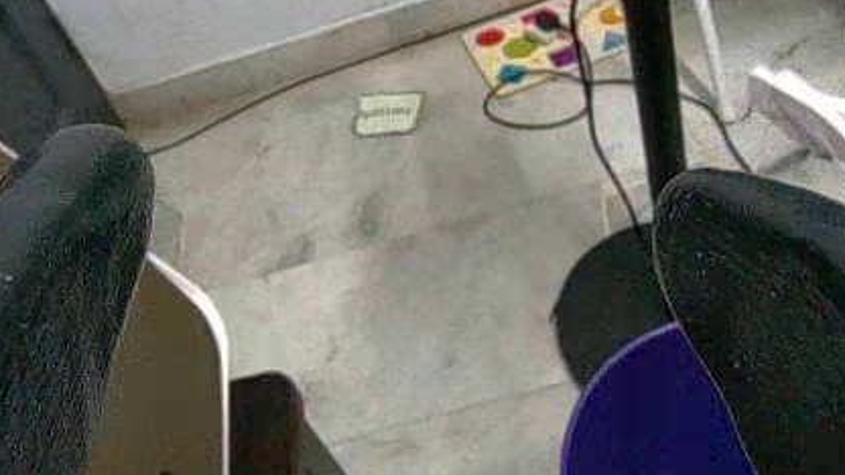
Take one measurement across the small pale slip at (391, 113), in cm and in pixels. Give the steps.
Real size ~ 10.5 cm
Endpoints: (357, 117), (419, 111)
Size in the image = sqrt((419 - 357)**2 + (117 - 111)**2) = 62 px
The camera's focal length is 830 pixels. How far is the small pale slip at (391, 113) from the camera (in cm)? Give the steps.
Depth = focal length * real size / size in the image = 830 * 10.5 / 62 = 140.6 cm
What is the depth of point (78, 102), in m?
1.389
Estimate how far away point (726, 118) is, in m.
1.139
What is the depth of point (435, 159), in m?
1.261
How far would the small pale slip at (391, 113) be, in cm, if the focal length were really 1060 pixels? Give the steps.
Depth = focal length * real size / size in the image = 1060 * 10.5 / 62 = 179.5 cm
